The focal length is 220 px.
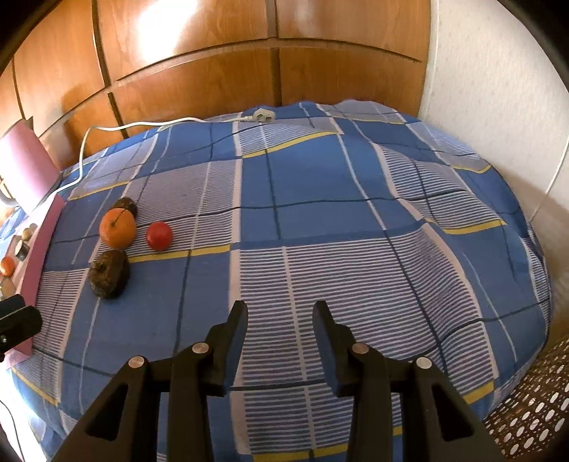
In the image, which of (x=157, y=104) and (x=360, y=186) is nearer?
(x=360, y=186)

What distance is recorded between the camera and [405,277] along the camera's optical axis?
150 millimetres

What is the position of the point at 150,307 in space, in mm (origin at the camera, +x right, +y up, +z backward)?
(-98, -45, -142)

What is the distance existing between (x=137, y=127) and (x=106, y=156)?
103 mm

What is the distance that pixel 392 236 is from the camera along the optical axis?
0.582ft

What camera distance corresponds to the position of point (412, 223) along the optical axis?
18.0cm

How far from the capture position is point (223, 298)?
0.146 metres

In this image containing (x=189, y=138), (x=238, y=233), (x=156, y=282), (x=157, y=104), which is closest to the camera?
(x=156, y=282)

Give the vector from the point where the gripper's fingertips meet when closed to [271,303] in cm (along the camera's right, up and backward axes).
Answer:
(-0.7, -0.1, -1.4)

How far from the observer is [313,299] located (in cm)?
14.4

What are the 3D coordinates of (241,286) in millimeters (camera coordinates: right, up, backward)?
(-27, -28, -152)

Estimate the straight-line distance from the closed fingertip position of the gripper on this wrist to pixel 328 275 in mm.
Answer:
46

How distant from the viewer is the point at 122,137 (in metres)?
0.393

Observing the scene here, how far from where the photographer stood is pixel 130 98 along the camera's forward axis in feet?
1.071

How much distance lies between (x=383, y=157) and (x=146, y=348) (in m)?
0.293

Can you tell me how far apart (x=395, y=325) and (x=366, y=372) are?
0.082 m

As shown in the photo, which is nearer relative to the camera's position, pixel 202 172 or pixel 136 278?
pixel 136 278

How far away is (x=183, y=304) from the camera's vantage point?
0.145 m

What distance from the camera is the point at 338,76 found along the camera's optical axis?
366mm

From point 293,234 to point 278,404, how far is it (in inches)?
5.09

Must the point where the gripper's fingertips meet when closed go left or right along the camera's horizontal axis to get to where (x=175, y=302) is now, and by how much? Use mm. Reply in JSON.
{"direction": "left", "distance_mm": 78}

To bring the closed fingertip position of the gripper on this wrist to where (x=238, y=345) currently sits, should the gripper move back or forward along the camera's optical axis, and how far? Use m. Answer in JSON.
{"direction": "back", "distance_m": 0.039}

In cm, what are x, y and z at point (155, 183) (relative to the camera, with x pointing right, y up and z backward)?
(-16.7, 8.7, -25.2)

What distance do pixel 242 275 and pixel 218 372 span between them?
9.5 cm

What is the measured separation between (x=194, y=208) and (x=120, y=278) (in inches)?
4.12

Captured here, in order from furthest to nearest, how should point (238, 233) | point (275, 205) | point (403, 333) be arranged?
point (275, 205) → point (238, 233) → point (403, 333)

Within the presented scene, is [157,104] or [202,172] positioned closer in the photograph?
[202,172]
